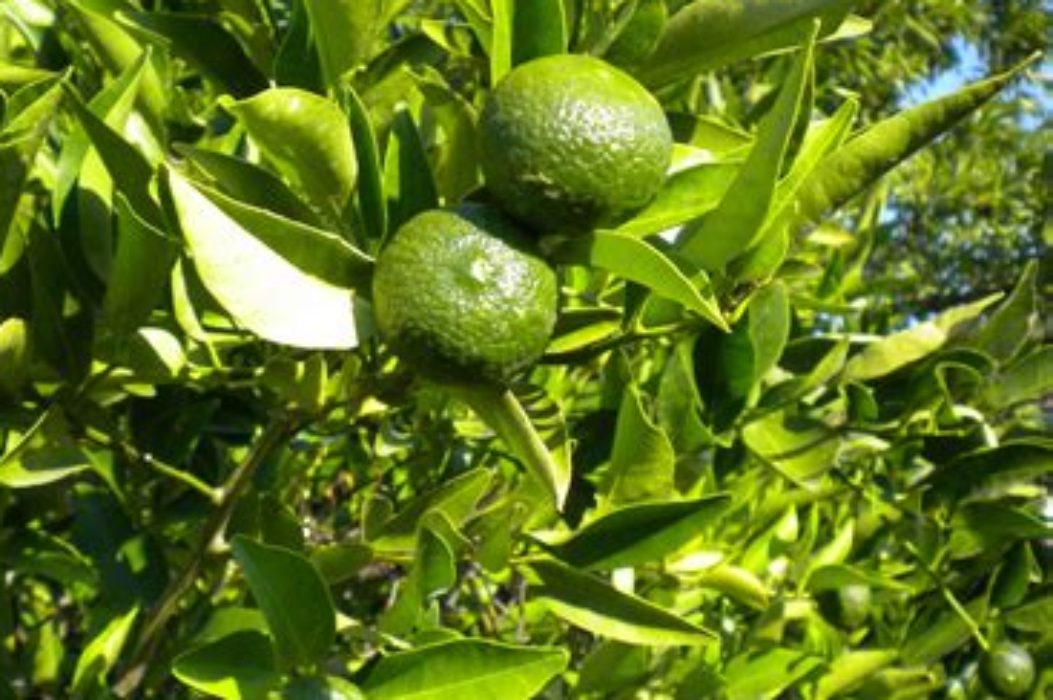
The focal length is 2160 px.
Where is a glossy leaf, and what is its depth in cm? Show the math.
Position in the image: (753, 176)
Endpoints: (707, 268), (813, 27)
Apparent span = sqrt((813 - 707)^2 + (268 - 27)^2) = 263 px
Actual span: about 7.3 cm
Distance from the camera = focal length * actual span / apparent span = 2160 * 7.3 / 263 = 60.0 cm
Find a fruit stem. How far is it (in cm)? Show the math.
Position in the image: (202, 549)
Endpoints: (116, 692), (282, 417)
Apparent span = sqrt((282 - 116)^2 + (692 - 417)^2) = 321 px
Actual span: about 10.9 cm
Distance from the camera = focal length * actual span / apparent span = 2160 * 10.9 / 321 = 73.3 cm
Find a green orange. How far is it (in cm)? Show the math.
Position in the image: (572, 144)
Endpoints: (477, 130), (669, 153)
Apparent span = sqrt((669 - 477)^2 + (153 - 130)^2) = 193 px
Actual span: about 5.2 cm
Distance from the camera = focal length * actual span / apparent span = 2160 * 5.2 / 193 = 58.2 cm
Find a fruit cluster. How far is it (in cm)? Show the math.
Position in the image: (532, 193)
Endpoints: (414, 368), (624, 73)
Apparent span = sqrt((624 - 414)^2 + (368 - 73)^2) = 362 px
Actual span: about 9.8 cm
Distance from the camera = focal length * actual span / apparent span = 2160 * 9.8 / 362 = 58.5 cm
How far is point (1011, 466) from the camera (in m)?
0.905
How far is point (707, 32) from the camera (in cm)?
62.5
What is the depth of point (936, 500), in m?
0.946
